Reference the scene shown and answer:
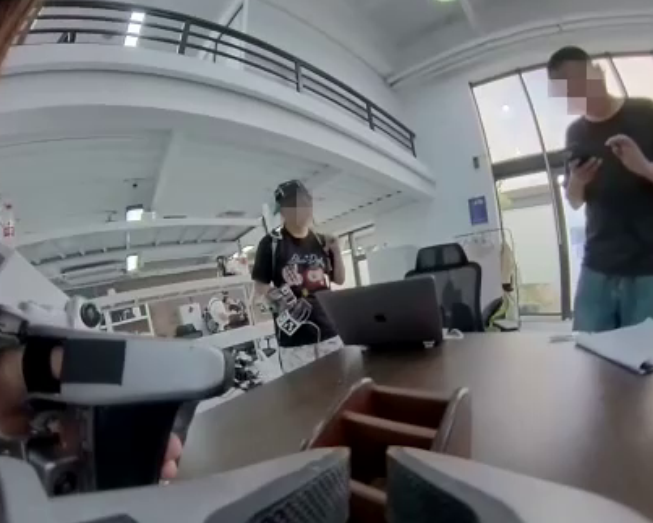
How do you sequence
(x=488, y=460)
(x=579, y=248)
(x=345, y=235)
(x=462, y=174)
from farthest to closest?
1. (x=345, y=235)
2. (x=462, y=174)
3. (x=579, y=248)
4. (x=488, y=460)

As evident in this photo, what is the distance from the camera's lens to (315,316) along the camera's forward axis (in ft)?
3.898

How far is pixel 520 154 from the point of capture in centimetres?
303.9

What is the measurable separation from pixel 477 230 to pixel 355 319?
353.9cm

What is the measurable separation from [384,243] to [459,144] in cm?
209.5

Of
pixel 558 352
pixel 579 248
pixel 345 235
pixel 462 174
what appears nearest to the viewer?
pixel 558 352

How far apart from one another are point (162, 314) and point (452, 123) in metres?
6.546

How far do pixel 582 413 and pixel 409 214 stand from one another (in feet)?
13.897

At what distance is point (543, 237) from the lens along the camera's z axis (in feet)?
9.347

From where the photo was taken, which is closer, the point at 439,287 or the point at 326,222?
the point at 439,287

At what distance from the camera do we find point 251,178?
3.162 m

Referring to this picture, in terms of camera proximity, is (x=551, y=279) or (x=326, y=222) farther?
(x=326, y=222)

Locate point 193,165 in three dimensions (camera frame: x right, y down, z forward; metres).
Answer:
(-1.403, -1.046, 2.543)

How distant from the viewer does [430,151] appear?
151.97 inches

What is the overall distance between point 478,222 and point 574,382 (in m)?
3.700

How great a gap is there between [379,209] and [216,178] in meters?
2.794

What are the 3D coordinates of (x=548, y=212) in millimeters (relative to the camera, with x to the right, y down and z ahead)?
(3151, -905, 2799)

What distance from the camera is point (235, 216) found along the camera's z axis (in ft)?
5.922

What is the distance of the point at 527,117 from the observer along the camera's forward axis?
292.9 centimetres

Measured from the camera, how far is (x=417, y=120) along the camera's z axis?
4004mm

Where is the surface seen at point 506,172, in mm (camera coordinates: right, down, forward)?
(2652, -1517, 3203)

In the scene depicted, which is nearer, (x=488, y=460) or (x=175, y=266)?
(x=488, y=460)

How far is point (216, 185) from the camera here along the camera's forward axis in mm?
3069
